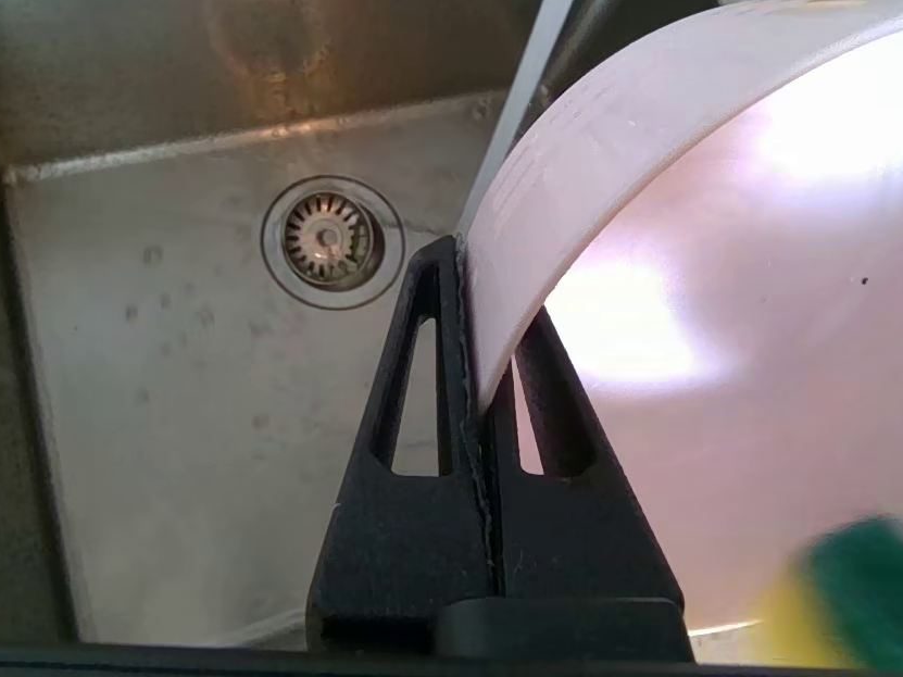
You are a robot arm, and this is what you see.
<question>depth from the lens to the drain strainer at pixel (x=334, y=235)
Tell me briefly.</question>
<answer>Close to 58.5 centimetres.</answer>
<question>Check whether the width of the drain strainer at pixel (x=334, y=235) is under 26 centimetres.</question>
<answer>Yes</answer>
